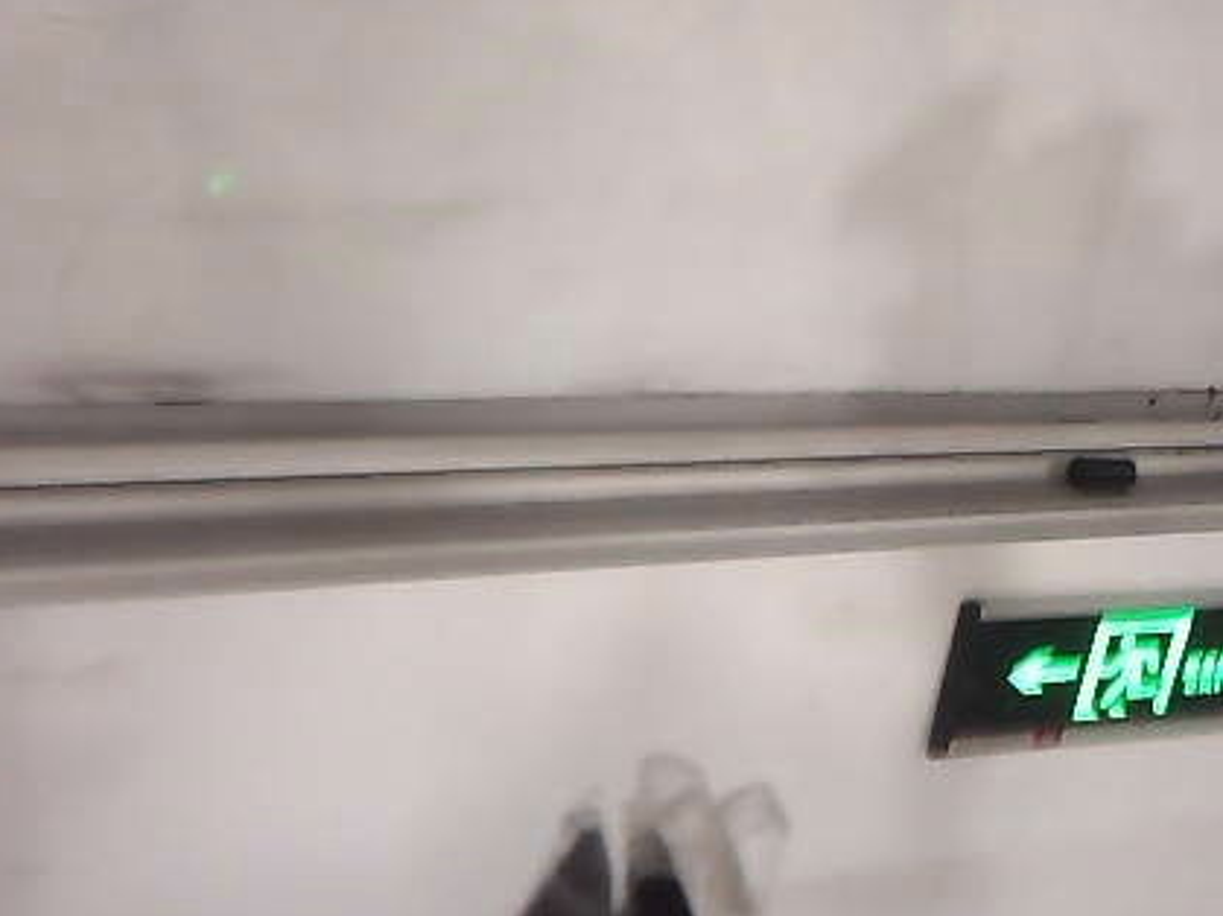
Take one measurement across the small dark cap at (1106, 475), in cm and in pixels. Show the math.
Real size: about 3.7 cm
Endpoints: (1063, 475), (1136, 475)
Size in the image = 1136 - 1063 = 73 px
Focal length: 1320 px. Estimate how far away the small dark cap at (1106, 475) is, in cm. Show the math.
Distance from the camera = focal length * real size / size in the image = 1320 * 3.7 / 73 = 66.9 cm
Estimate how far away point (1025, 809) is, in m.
1.291
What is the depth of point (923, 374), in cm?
65.7
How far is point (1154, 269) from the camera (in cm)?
67.2
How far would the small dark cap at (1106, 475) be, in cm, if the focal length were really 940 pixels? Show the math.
Distance from the camera = focal length * real size / size in the image = 940 * 3.7 / 73 = 47.6 cm
